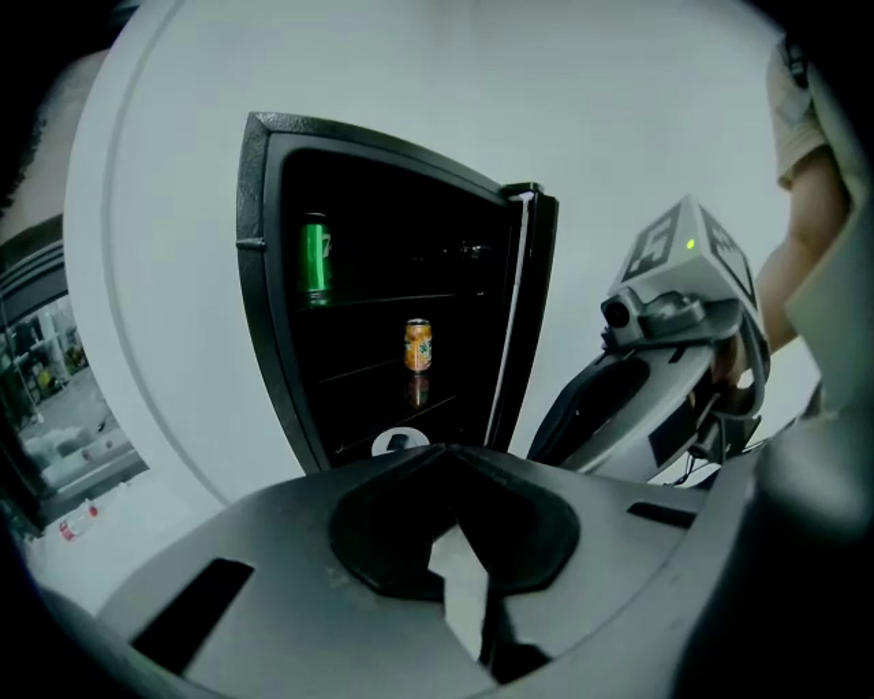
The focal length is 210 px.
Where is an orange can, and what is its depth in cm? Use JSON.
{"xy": [417, 343], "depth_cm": 44.9}
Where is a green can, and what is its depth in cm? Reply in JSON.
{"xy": [314, 253], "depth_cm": 24.1}
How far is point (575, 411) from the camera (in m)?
0.105
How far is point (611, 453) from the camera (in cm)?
6.3
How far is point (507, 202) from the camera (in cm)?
27.3
